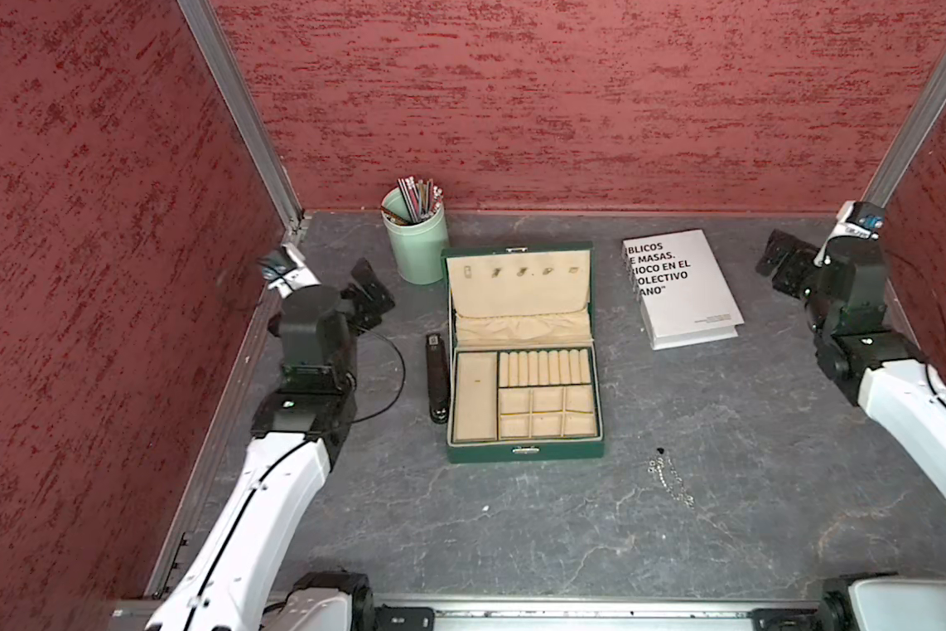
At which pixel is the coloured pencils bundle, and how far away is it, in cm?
(422, 198), 105.7 cm
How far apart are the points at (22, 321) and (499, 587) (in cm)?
63.1
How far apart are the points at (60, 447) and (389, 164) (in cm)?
68.5
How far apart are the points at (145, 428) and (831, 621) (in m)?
0.901
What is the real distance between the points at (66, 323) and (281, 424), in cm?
34.2
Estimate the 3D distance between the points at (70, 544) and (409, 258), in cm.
57.8
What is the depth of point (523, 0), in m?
0.916
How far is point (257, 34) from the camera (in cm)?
96.5
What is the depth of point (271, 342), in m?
1.043
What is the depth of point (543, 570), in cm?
81.3
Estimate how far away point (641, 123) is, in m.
1.096
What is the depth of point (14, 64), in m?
0.625
